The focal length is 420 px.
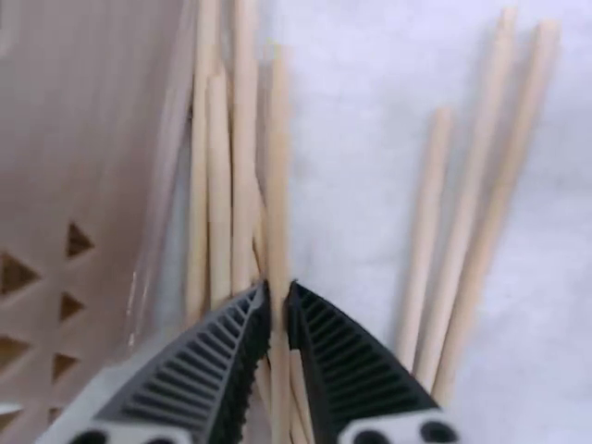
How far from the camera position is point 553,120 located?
109 mm

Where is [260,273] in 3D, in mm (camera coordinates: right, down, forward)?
(-11, 16, 133)

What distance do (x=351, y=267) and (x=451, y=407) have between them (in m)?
0.06

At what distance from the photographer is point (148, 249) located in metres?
0.13

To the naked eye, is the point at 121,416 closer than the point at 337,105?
Yes

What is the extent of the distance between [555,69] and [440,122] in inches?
1.17

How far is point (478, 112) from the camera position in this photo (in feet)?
0.37

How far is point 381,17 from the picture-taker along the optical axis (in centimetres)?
10.9

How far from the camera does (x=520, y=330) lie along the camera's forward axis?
0.410 feet

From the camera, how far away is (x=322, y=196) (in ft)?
0.40

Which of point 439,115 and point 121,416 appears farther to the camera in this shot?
point 439,115

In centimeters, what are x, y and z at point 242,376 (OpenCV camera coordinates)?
(-1.3, 3.7, 10.0)

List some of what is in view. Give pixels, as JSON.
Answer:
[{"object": "basket wall", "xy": [65, 185]}]

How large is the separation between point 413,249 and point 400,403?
50 millimetres

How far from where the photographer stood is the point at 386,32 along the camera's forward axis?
0.11 m

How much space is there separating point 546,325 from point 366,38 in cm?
9.7

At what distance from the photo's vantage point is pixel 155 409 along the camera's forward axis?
0.271 feet
